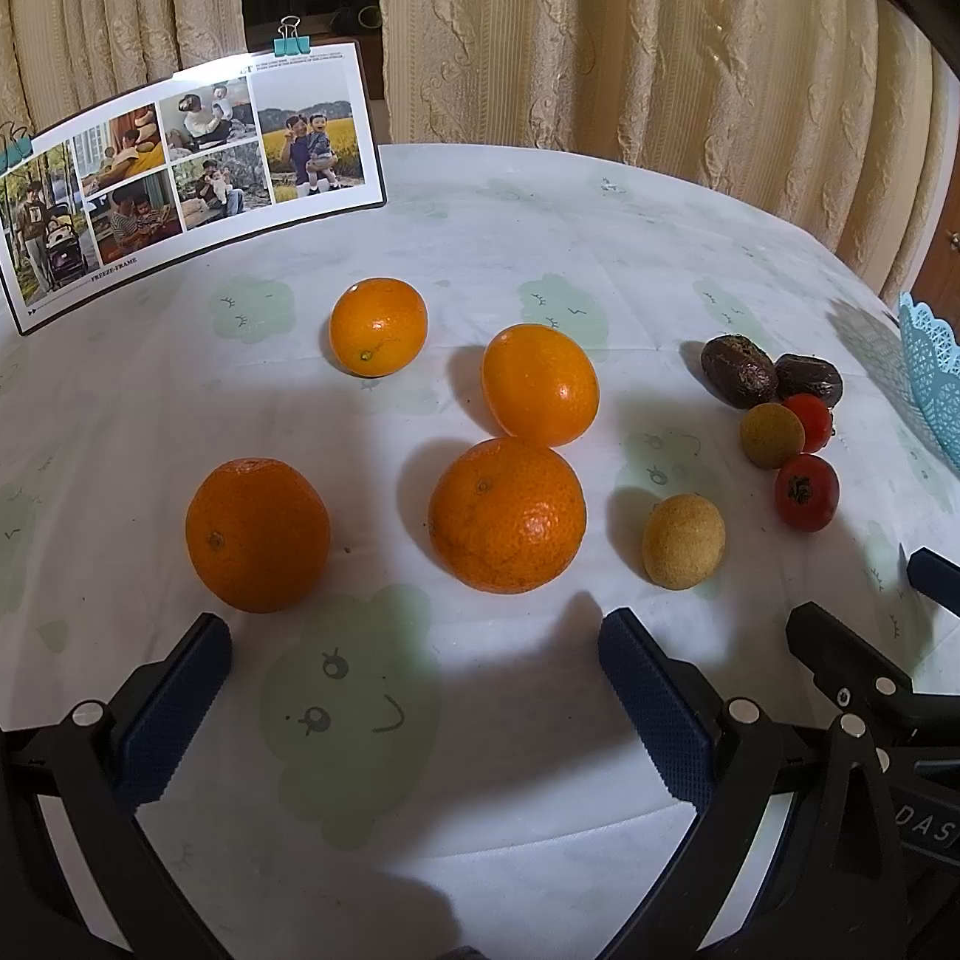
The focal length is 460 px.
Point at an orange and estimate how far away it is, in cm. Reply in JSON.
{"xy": [255, 524], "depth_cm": 10.0}
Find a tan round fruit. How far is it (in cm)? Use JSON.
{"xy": [682, 548], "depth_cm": 10.6}
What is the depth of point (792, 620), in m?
0.103
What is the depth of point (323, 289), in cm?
21.4
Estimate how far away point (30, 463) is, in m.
0.153
